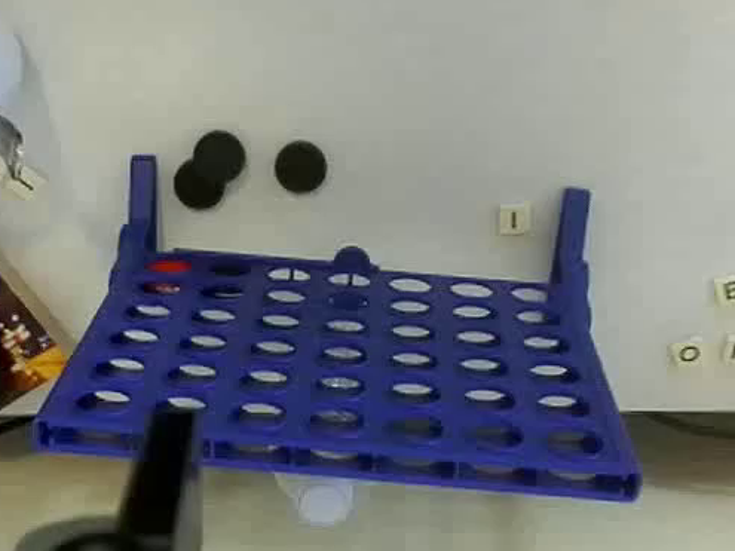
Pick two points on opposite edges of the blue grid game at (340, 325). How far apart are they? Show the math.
Physical size: about 25.8 cm
Endpoints: (100, 308), (596, 345)
Size in the image = sqrt((596 - 100)^2 + (345 - 308)^2) = 497 px
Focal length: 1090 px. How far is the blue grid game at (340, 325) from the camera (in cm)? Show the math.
Distance = focal length * physical size / size in the image = 1090 * 25.8 / 497 = 56.6 cm
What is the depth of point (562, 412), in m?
0.506
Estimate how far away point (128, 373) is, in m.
0.517
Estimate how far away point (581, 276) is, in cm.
63.7
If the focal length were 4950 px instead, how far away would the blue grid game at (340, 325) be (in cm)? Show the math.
Distance = focal length * physical size / size in the image = 4950 * 25.8 / 497 = 257.0 cm
